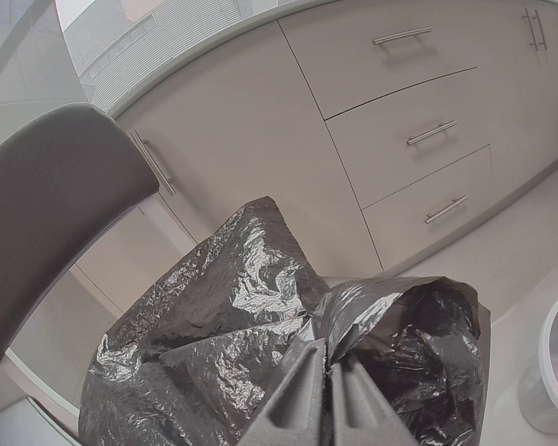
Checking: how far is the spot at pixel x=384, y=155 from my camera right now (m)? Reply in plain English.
I'd estimate 0.440 m.
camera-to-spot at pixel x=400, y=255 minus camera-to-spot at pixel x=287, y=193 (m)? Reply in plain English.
0.090 m behind.
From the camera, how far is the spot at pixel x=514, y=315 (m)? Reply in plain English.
I'd say 0.318 m.
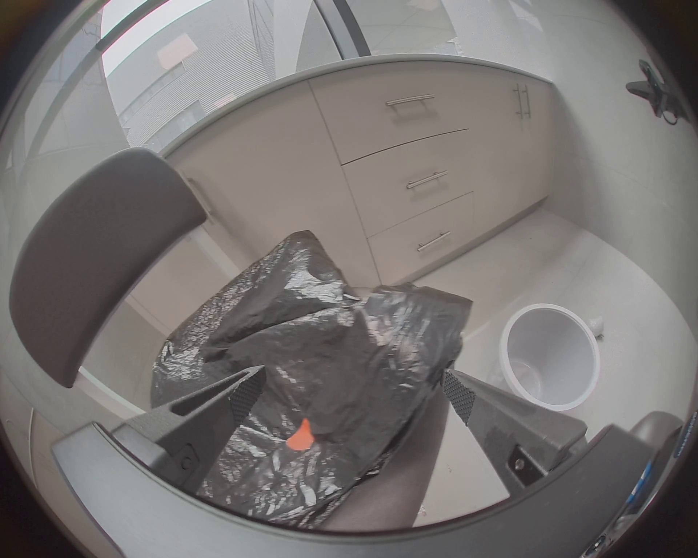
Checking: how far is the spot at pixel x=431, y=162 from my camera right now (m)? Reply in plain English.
I'd estimate 0.474 m.
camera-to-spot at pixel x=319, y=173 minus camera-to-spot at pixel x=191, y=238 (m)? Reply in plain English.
0.131 m behind.
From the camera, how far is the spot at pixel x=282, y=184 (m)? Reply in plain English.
I'd say 0.404 m.
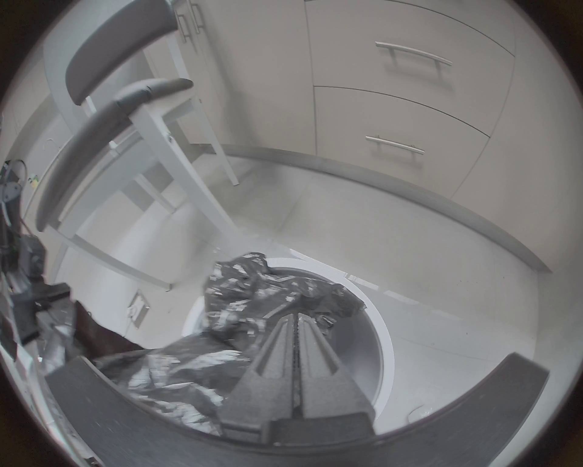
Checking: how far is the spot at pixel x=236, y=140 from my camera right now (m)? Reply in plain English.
I'd estimate 0.608 m.
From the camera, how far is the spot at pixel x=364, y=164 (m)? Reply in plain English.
I'd say 0.432 m.
